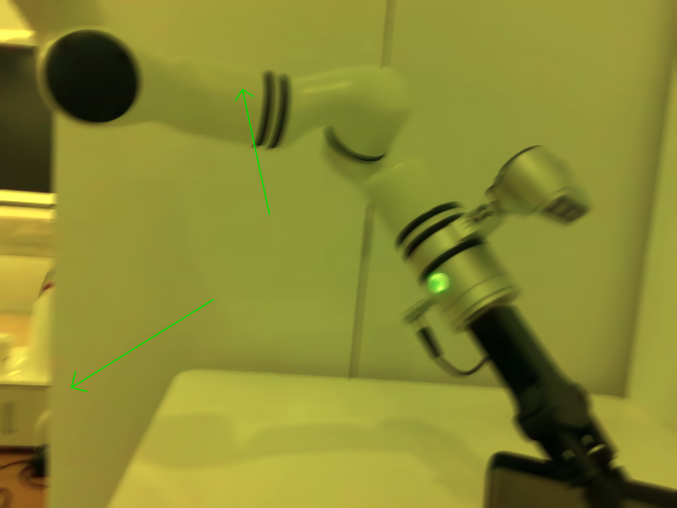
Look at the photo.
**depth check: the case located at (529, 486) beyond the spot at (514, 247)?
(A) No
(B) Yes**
A

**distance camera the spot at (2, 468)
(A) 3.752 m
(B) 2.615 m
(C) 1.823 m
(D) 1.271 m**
C

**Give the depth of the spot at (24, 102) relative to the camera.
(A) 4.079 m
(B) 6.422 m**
A

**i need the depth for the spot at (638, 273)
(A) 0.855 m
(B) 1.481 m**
A

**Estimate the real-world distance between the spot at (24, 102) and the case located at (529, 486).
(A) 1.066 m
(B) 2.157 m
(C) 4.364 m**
C

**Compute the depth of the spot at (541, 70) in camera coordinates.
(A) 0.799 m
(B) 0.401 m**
A

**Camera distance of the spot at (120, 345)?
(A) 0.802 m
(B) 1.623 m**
A

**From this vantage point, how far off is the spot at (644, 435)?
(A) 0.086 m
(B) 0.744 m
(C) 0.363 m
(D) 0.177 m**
B

